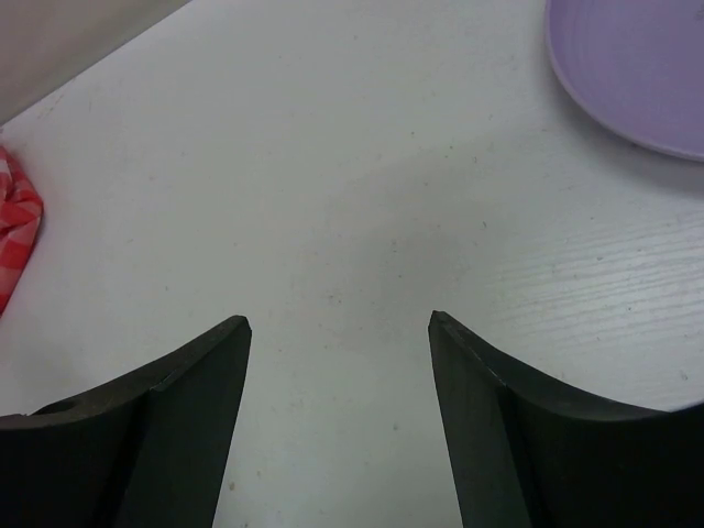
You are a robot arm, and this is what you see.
i need the depth for the spot at pixel column 634, row 354
Answer: 207 mm.
How much more distant from the viewpoint is the spot at pixel column 636, row 156 than the spot at pixel column 209, row 503?
Answer: 121 mm.
What's the depth to the spot at pixel column 663, row 191?
Answer: 218 mm.
What's the straight distance from the spot at pixel column 209, row 503 over to the spot at pixel column 360, row 295?
Answer: 187 mm.
The spot at pixel column 408, row 326 — depth?
Answer: 264 mm.
Distance of the spot at pixel column 360, row 295 from the lens?
Answer: 285 mm.
